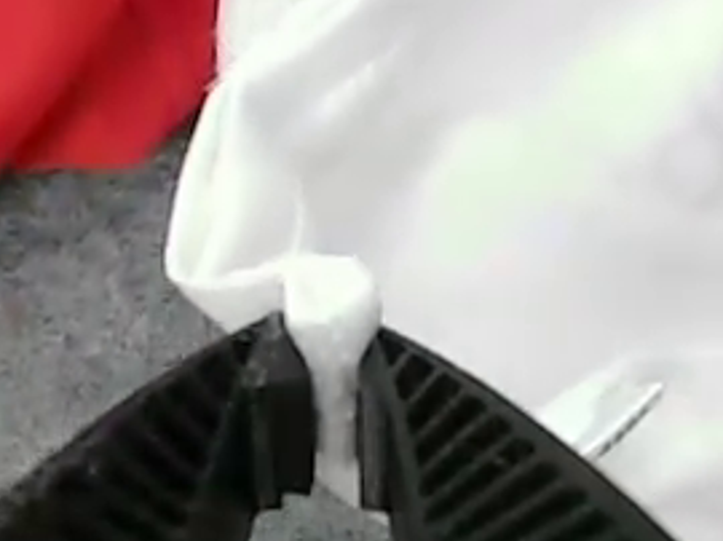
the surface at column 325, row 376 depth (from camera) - 0.130 m
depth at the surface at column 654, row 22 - 0.172 m
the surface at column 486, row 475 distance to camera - 0.105 m
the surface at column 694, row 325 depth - 0.182 m
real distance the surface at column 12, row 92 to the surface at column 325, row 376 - 0.057 m
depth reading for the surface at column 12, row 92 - 0.153 m
